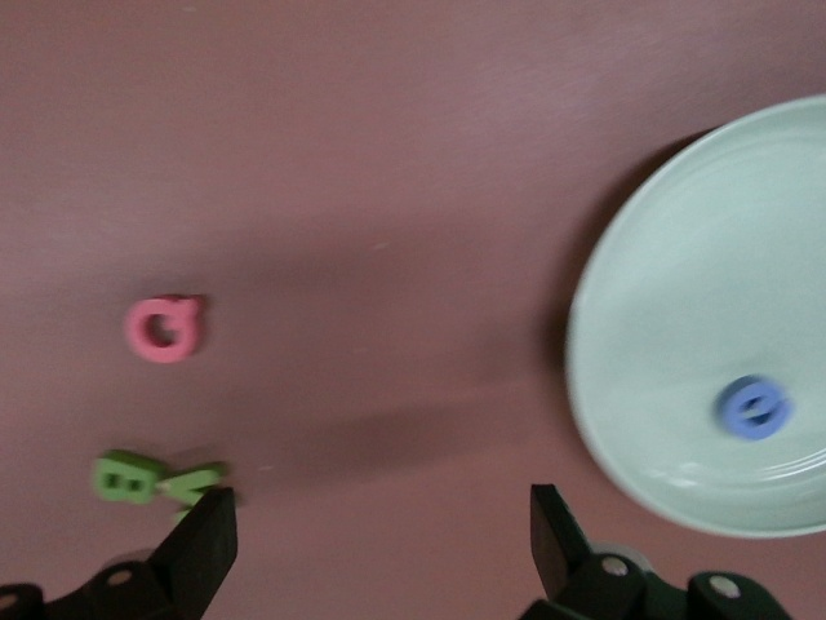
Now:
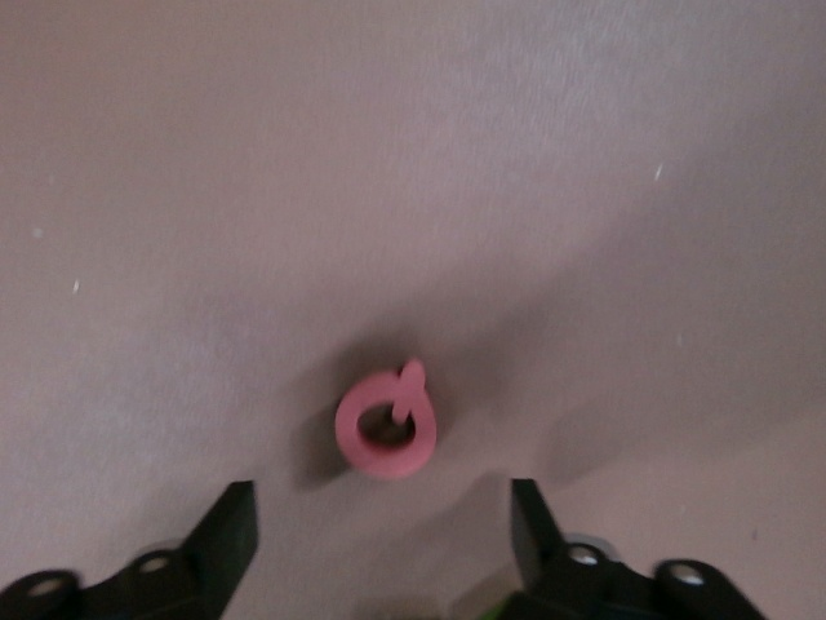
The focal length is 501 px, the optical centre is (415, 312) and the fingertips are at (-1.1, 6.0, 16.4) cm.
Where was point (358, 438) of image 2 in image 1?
[136, 332]
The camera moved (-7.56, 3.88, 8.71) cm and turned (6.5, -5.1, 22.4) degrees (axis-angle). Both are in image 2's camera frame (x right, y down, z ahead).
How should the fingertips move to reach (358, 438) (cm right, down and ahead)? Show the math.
In image 1: (136, 332)
Lens distortion: small
Corrected for the turn = (136, 332) rotated by (-6.5, 5.1, -22.4) degrees = (224, 481)
Parallax in x = 224 - 358 = -134 px
Pixels from centre = 224 - 415 = -191 px
Depth = (focal length × move right - pixels from centre × move ahead) / parallax = (501 × (-7.56) - (-191) × 8.71) / (-134) = (-3787.56 - (-1663.61)) / (-134) = -2123.95 / (-134) = 15.9 cm
Right of the camera = (x - centre x) × depth / focal length = (358 - 415) × 15.9 / 501 = -1.8 cm
Down from the camera = (y - centre y) × depth / focal length = (438 - 312) × 15.9 / 501 = 4.0 cm
Offset = (right, down, depth) - fingertips = (-1.8, 4.0, 15.9) - (-1.1, 6.0, 16.4) = (-0.7, -2.0, -0.5) cm
If I closed now, would that point be between the fingertips? no
